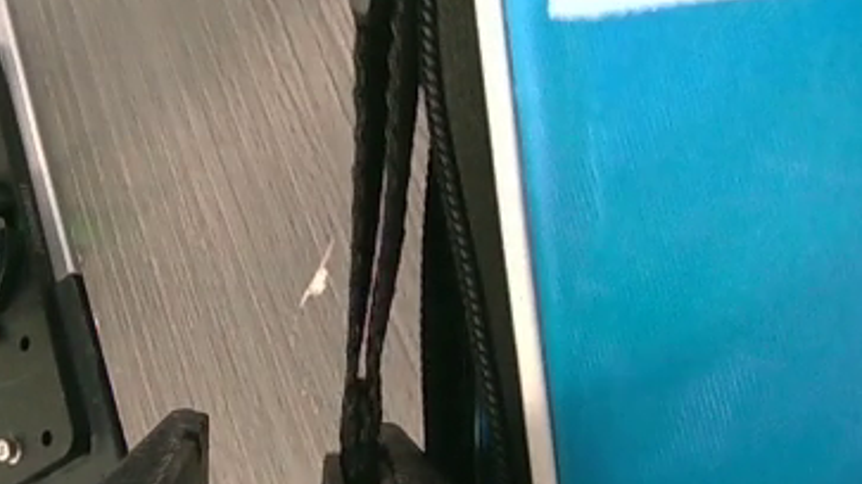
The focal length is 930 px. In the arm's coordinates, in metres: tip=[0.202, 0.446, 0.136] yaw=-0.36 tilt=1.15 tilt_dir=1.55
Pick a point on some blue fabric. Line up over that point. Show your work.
Blue fabric: pixel (799, 397)
Where the gripper would land: (557, 453)
Error right in the picture ≈ 0.075 m
Error up in the picture ≈ 0.003 m
Picture right, in the arm's axes = (cos(yaw), sin(yaw)) = (cos(-0.36), sin(-0.36)) = (0.936, -0.352)
Picture up, in the arm's axes = (-sin(yaw), cos(yaw)) = (0.352, 0.936)
Move = error right × picture right + error up × picture up = 0.075 × (0.936, -0.352) + 0.003 × (0.352, 0.936) = (0.071, -0.024) m
New position = tip + move = (0.202, 0.446) + (0.071, -0.024) = (0.273, 0.422) m
Distance to move = √(0.071² + (-0.024)²) = 0.075 m
Lined up to begin with (within 0.02 m)? 0.075 ≥ 0.02, so no
